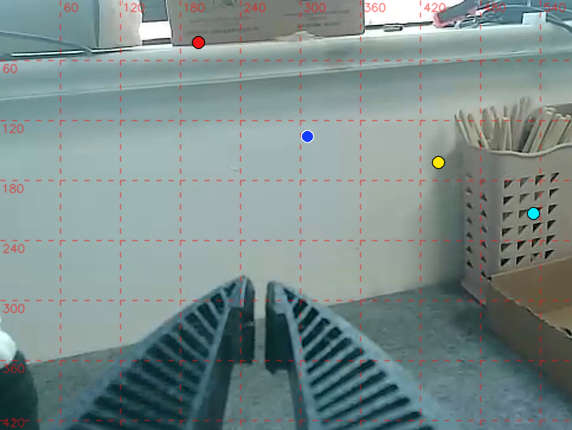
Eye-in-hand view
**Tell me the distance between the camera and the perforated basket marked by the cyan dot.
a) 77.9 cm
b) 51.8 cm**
b) 51.8 cm

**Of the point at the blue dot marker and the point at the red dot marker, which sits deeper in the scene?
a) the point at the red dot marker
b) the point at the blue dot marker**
b) the point at the blue dot marker

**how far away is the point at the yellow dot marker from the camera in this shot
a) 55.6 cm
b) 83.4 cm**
a) 55.6 cm

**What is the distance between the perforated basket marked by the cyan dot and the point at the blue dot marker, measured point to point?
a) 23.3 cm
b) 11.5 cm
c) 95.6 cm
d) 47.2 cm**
a) 23.3 cm

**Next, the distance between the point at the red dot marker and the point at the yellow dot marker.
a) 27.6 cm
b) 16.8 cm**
a) 27.6 cm

